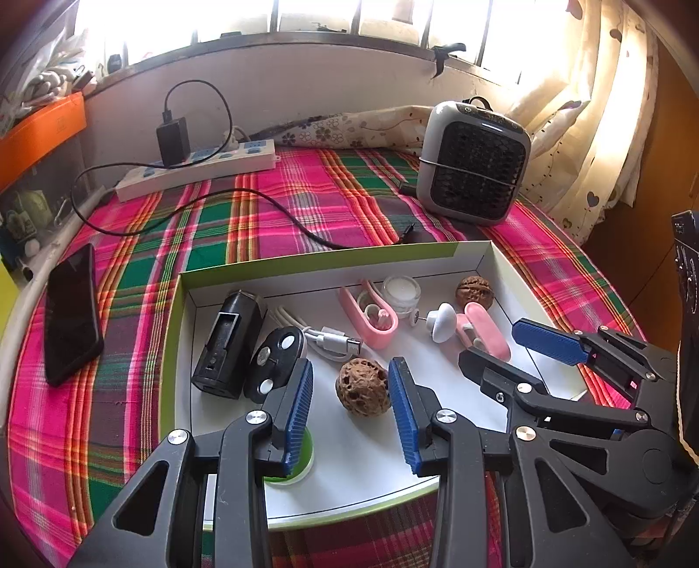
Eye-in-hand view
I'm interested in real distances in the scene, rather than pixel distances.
The straight-line distance between pixel (330, 221) and pixel (413, 263) is 101 mm.
In this photo, of pixel (407, 168) and pixel (149, 256), the one closer to the camera is pixel (149, 256).
Of pixel (246, 420) and pixel (413, 263), the one in front from the camera's view is pixel (246, 420).
